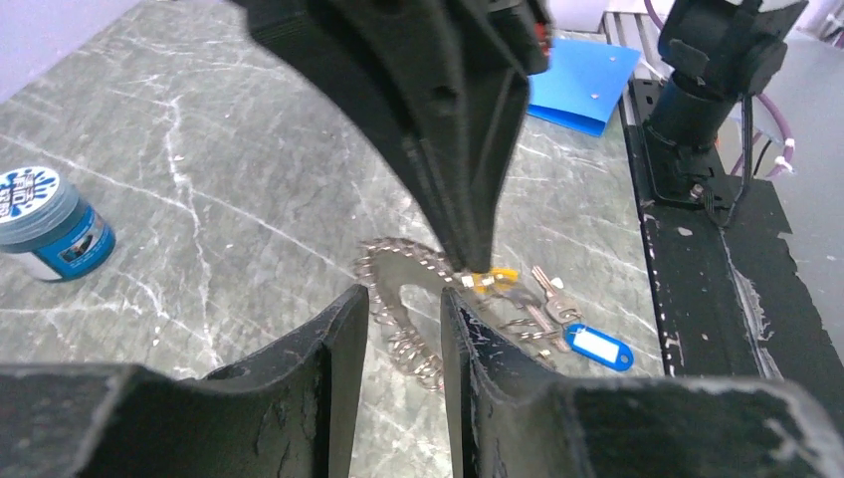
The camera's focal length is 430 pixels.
Would moving the gripper rightward in the image take it from the blue jar toward the blue-tagged key at pixel (593,344)? Answer: yes
If a detector's box for the blue jar landed squarely on the blue-tagged key at pixel (593,344), is the box displaced to the right or left of where it belongs? Answer: right
